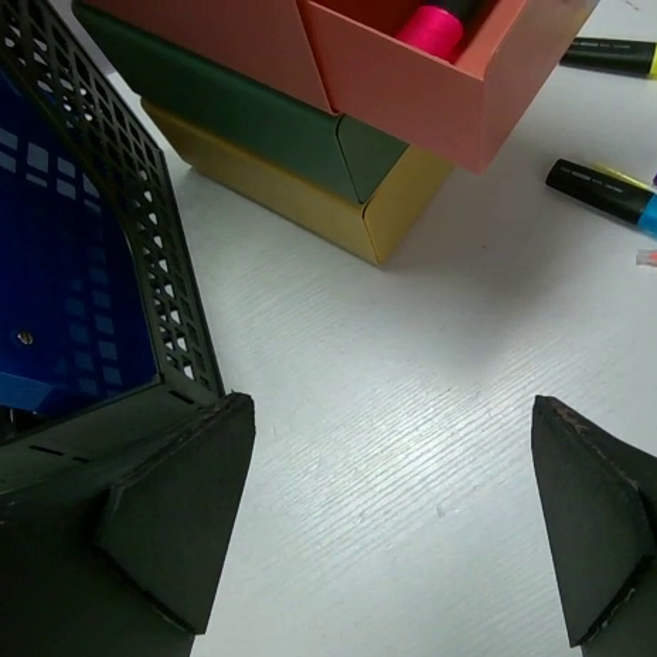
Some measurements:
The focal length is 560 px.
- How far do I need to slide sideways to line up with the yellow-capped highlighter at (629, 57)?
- Right: 7.0 inches.
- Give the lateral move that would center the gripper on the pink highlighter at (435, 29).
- Right: 0.6 inches.
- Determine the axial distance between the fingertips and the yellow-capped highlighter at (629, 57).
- 14.7 inches.
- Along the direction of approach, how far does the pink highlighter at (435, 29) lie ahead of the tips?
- 7.8 inches.
